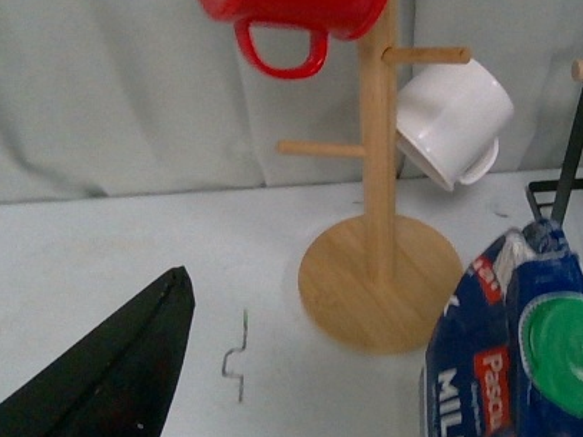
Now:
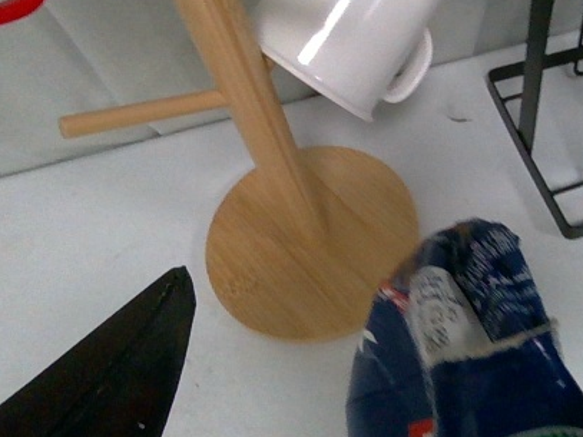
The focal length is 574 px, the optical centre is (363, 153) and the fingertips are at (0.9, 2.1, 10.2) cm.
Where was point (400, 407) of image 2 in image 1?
[469, 346]
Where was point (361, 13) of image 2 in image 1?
[461, 116]
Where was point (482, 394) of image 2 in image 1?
[539, 276]
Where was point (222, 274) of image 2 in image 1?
[310, 292]
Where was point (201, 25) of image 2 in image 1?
[372, 102]
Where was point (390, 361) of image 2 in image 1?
[466, 317]
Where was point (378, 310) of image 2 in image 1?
[465, 282]
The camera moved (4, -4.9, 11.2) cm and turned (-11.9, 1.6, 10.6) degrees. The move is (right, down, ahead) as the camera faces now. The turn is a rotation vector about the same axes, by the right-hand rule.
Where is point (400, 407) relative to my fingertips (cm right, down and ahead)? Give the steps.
Match in image 1: (469, 346)
Lens distortion: small
Without the rotation = (469, 346) rotated by (11.9, -1.6, -10.6) degrees = (470, 200)
Parallax in y = 200 - 407 = -207 px
Pixels from centre = 200 - 153 = 47 px
Depth = (focal length * move down - pixels from centre * move ahead) / parallax = (574 * (-4.9) - 47 * 11.2) / (-207) = (-2812.6 - 526.4) / (-207) = -3339 / (-207) = 16.1 cm
Right of the camera = (x - centre x) * depth / focal length = (400 - 363) * 16.1 / 574 = 1.0 cm
Down from the camera = (y - centre y) * depth / focal length = (407 - 153) * 16.1 / 574 = 7.1 cm
Offset = (right, down, depth) - fingertips = (1.0, 7.1, 16.1) - (0.9, 2.1, 10.2) = (0.1, 5.0, 5.9) cm
Between the fingers? no
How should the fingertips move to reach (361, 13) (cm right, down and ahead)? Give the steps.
Match in image 1: (461, 116)
Lens distortion: small
Without the rotation = (461, 116) rotated by (11.9, -1.6, -10.6) degrees = (428, -23)
Parallax in x = 428 - 361 = 67 px
Pixels from centre = 428 - 363 = 65 px
Depth = (focal length * move right - pixels from centre * move ahead) / parallax = (574 * 4 - 65 * 11.2) / 67 = (2296 - 728) / 67 = 1568 / 67 = 23.4 cm
Right of the camera = (x - centre x) * depth / focal length = (361 - 363) * 23.4 / 574 = -0.1 cm
Down from the camera = (y - centre y) * depth / focal length = (13 - 153) * 23.4 / 574 = -5.7 cm
Offset = (right, down, depth) - fingertips = (-0.1, -5.7, 23.4) - (0.9, 2.1, 10.2) = (-1.0, -7.8, 13.2) cm
Between the fingers? no
